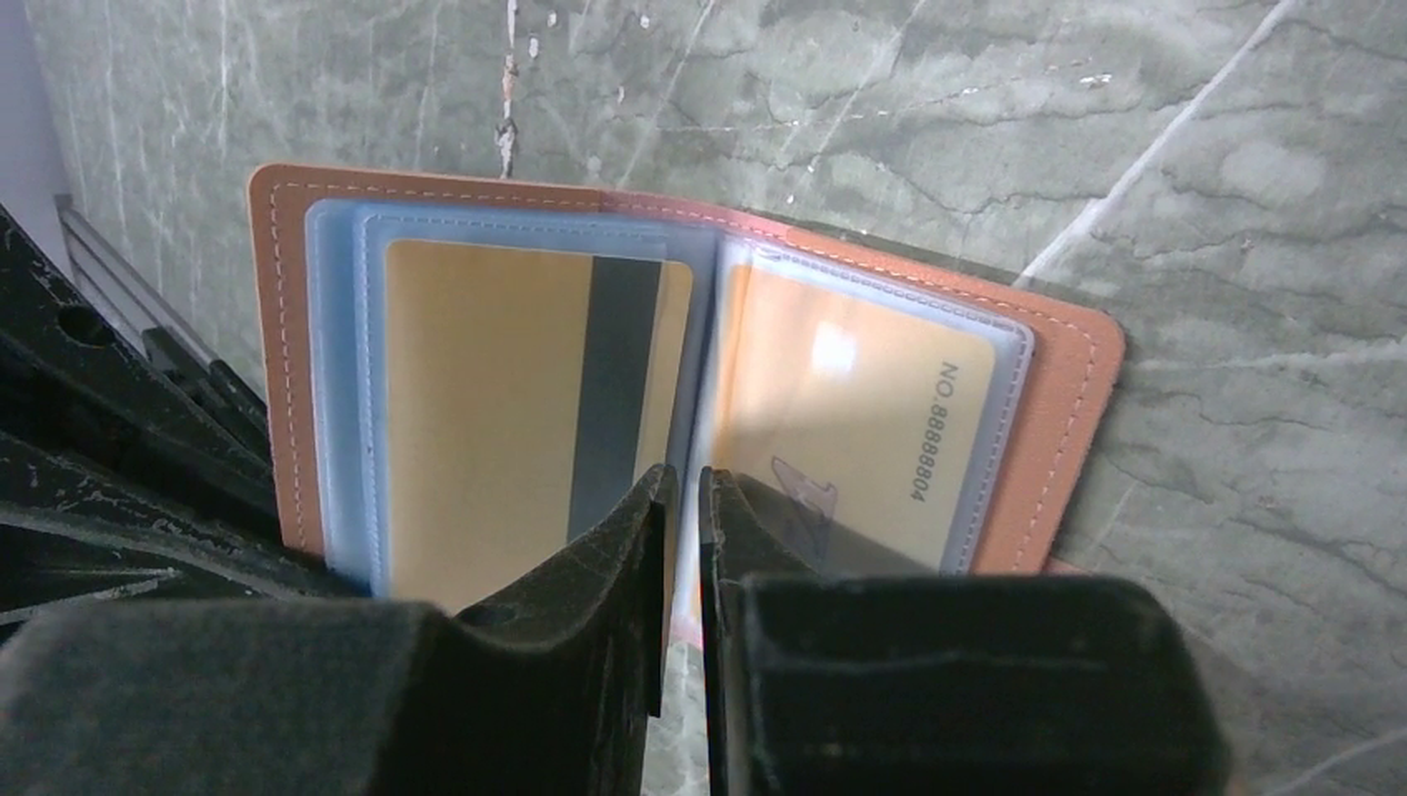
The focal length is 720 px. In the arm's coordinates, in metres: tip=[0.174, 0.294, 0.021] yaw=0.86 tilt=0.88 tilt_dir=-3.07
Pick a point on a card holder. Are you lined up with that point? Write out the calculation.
Card holder: pixel (891, 385)
Going straight down, the gripper lands at: (729, 465)
Offset right in the image ~ 0.040 m
Offset up in the image ~ 0.027 m
Image right, in the arm's axes = (cos(yaw), sin(yaw)) = (cos(0.86), sin(0.86)) = (0.652, 0.758)
Image up, in the arm's axes = (-sin(yaw), cos(yaw)) = (-0.758, 0.652)
Move = offset right * image right + offset up * image up = 0.040 * (0.652, 0.758) + 0.027 * (-0.758, 0.652) = (0.006, 0.048) m
Target = tip + move = (0.174, 0.294) + (0.006, 0.048) = (0.180, 0.342) m
Length of the move = sqrt(0.006**2 + 0.048**2) = 0.048 m
Lined up (within 0.02 m)? 0.048 >= 0.02, so no
